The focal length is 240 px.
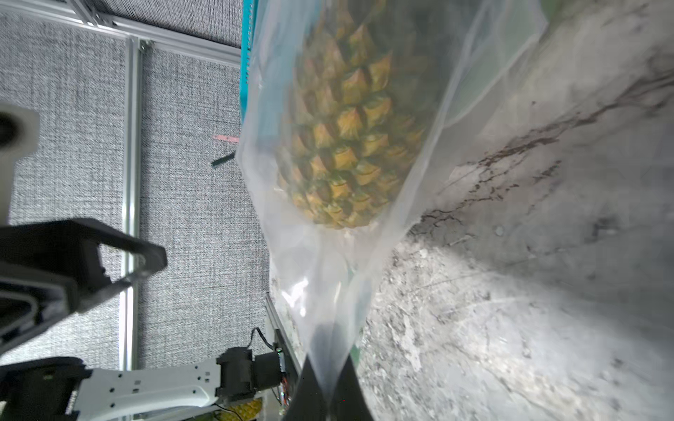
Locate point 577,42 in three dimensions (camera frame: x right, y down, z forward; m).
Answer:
(0.102, -0.062, 0.096)

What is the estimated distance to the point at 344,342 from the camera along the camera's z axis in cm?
7.9

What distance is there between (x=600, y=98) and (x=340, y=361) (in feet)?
0.431

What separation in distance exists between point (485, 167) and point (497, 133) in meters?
0.017

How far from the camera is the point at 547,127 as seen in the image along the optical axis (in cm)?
10.5

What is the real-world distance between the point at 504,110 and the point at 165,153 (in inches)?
32.66

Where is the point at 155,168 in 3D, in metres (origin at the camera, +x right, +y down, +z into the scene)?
(-0.512, -0.099, 0.699)

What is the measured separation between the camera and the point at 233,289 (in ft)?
2.579

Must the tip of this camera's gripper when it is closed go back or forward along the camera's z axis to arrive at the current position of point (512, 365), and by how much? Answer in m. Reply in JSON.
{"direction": "forward", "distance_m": 0.022}

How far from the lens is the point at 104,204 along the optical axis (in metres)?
0.652

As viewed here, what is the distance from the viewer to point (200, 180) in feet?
2.439

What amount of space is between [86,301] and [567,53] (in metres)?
0.299

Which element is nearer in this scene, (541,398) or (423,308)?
(541,398)

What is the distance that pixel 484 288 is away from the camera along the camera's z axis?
130 mm

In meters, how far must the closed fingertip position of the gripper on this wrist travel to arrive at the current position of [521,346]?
0.095

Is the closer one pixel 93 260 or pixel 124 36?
pixel 93 260

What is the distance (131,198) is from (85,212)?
112mm

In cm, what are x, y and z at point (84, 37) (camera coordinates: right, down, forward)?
(-65.1, -41.4, 62.5)

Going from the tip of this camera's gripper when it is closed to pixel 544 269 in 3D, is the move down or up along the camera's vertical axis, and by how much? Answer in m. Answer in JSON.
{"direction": "up", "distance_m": 0.023}

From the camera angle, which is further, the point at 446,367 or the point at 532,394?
the point at 446,367

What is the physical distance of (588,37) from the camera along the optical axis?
9.3cm

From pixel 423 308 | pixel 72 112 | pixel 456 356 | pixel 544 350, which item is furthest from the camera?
pixel 72 112

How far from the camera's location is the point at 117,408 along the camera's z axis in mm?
350

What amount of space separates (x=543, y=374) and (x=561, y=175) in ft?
0.271

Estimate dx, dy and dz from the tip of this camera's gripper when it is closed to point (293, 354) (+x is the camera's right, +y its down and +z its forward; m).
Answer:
(-0.074, 0.242, 0.398)

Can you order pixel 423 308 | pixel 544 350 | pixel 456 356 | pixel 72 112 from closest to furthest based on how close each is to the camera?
pixel 544 350
pixel 456 356
pixel 423 308
pixel 72 112

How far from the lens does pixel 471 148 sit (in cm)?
13.9
